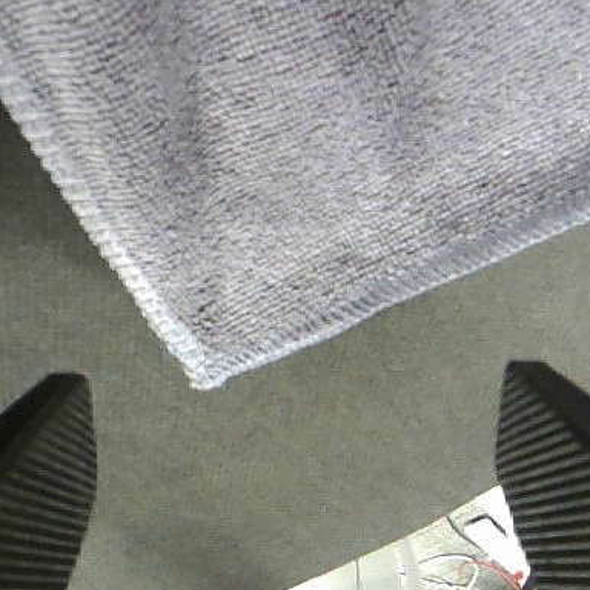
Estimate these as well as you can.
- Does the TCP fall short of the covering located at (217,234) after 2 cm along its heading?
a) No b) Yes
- b
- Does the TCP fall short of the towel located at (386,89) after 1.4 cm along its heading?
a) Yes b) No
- a
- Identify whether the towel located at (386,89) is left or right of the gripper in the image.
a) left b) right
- b
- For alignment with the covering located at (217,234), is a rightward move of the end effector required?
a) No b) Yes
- a
